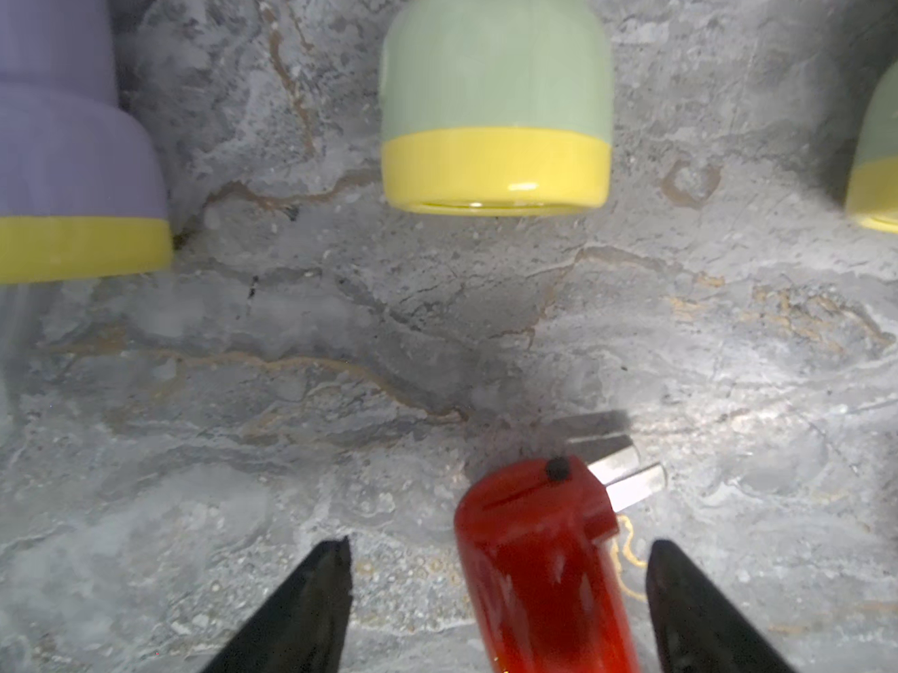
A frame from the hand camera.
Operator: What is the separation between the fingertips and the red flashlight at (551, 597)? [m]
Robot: 0.014m
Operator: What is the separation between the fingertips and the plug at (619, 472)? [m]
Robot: 0.050m
